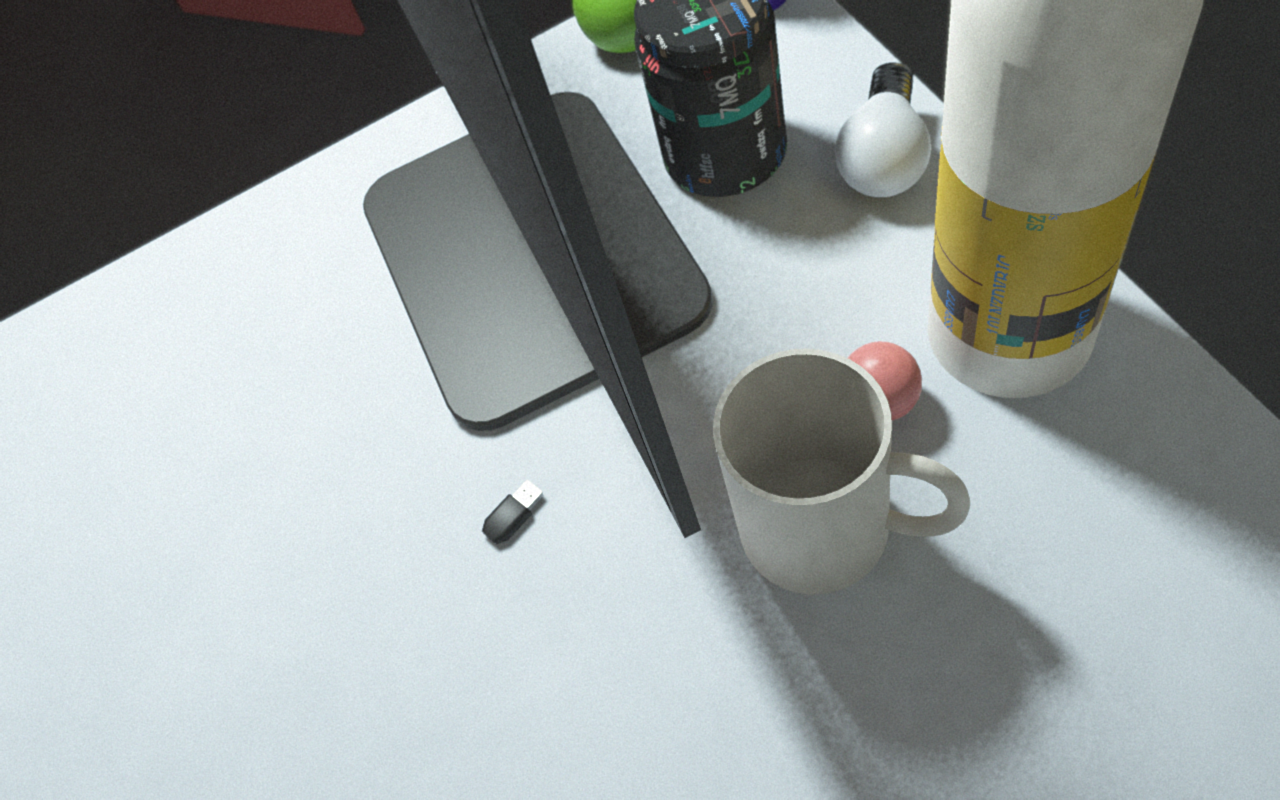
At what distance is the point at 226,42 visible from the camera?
1814mm

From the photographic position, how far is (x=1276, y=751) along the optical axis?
19.00 inches

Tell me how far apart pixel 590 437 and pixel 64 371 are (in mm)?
362

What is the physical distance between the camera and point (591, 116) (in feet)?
2.400

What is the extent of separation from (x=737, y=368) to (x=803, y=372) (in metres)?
0.120

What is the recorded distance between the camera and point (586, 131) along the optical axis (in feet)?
2.381

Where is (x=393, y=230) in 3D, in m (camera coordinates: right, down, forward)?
(-0.159, -0.109, 0.714)

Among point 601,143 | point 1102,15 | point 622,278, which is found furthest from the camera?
point 601,143

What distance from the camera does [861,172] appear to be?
25.01 inches

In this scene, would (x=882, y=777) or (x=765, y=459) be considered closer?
(x=882, y=777)

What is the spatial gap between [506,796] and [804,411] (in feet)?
0.774

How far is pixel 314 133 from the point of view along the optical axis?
1669 mm

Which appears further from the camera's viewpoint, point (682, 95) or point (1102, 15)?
point (682, 95)

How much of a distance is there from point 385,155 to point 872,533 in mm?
441

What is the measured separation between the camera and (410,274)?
0.693 meters

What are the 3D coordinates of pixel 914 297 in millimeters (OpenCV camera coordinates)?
(156, -58, 629)

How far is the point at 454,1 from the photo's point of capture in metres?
0.269

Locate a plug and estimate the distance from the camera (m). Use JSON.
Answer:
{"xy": [511, 513], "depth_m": 0.599}

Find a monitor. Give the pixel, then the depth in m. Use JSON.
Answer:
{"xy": [490, 269], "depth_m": 0.683}
